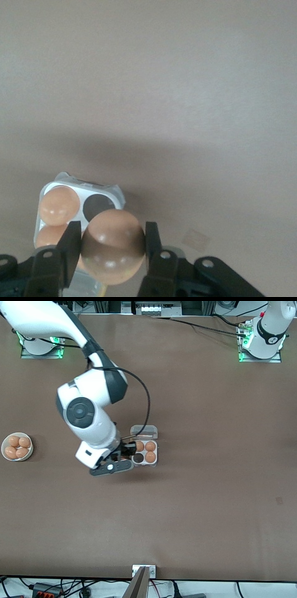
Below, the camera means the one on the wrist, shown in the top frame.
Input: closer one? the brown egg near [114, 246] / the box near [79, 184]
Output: The brown egg
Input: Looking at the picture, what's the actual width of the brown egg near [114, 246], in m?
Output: 0.041 m
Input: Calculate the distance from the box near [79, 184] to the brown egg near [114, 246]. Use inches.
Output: 6.3 in
